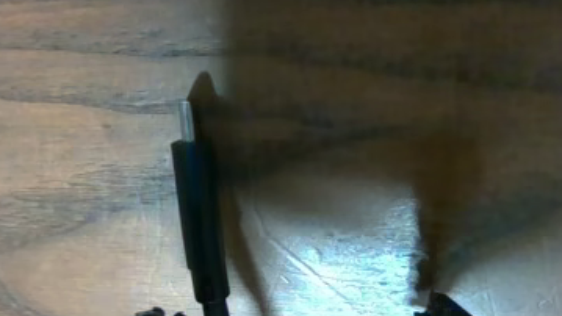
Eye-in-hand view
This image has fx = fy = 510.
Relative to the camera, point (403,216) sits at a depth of 9 centimeters.
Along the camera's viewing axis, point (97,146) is 10 centimeters out.
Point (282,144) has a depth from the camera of 9 centimeters.
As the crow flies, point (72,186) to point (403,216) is 7 centimeters.
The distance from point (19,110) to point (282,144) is 5 centimeters.
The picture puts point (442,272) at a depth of 10 centimeters.
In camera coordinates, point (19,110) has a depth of 10 centimeters.
